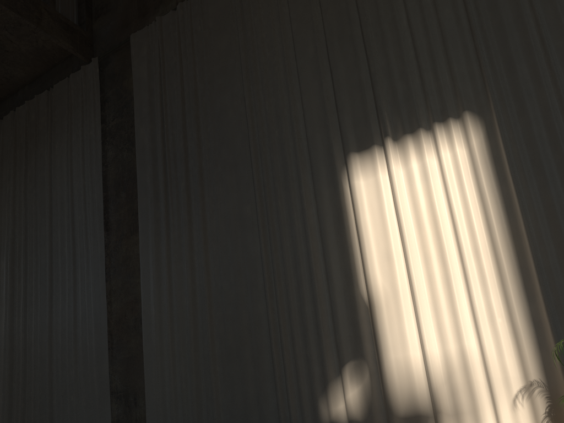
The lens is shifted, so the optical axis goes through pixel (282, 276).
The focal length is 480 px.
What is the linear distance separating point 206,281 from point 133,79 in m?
4.73

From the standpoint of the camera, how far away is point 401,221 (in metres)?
6.28

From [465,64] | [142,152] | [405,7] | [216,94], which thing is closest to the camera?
[465,64]

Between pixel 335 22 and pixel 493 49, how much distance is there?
8.08ft

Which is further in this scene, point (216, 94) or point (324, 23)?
point (216, 94)

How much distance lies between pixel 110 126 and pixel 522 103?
304 inches

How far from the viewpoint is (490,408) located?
5.54 meters

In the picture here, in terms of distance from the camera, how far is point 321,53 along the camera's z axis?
24.3 feet

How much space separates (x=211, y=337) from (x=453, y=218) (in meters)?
3.98

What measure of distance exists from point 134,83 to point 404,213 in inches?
249

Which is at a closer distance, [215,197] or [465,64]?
[465,64]

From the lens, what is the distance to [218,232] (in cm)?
789

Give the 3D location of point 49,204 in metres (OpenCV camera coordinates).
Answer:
(-4.94, -1.54, 10.30)

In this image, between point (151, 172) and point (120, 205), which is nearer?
point (151, 172)

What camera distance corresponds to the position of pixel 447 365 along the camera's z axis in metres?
5.79

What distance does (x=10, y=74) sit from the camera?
11459 mm

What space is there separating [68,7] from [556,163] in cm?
1060

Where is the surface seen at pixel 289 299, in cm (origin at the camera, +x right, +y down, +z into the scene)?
(12, 33, 699)

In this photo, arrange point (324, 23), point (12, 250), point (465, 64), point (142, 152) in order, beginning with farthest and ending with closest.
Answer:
1. point (12, 250)
2. point (142, 152)
3. point (324, 23)
4. point (465, 64)

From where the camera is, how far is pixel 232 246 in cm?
767

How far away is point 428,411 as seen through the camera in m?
5.85

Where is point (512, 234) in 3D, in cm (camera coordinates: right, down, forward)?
(270, -49, 568)

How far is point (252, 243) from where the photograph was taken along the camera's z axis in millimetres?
7507
